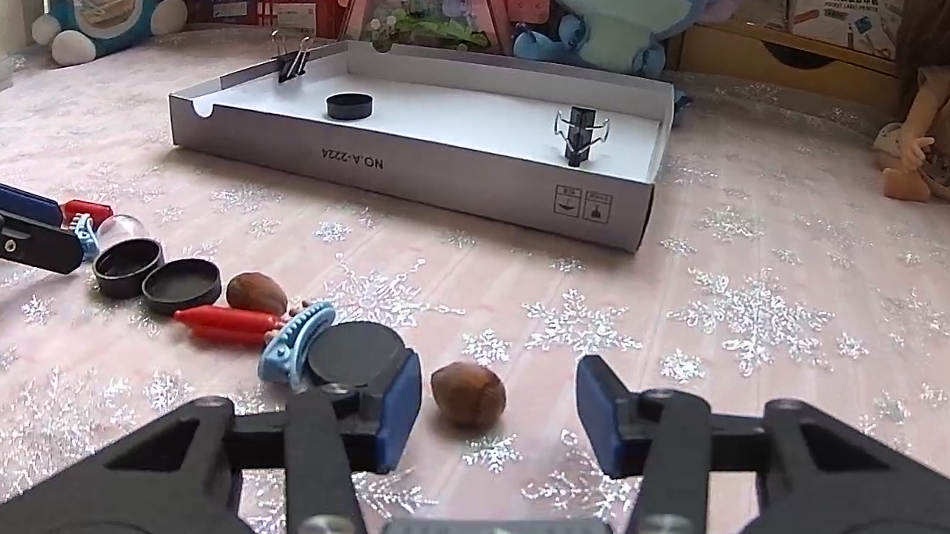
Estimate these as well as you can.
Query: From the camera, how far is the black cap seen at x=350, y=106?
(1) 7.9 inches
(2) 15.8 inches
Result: 2
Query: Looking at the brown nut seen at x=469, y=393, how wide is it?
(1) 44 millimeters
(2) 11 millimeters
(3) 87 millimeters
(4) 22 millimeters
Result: 4
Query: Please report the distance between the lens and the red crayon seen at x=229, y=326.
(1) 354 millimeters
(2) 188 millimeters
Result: 2
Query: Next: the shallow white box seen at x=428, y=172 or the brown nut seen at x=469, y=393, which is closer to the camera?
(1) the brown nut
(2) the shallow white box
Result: 1
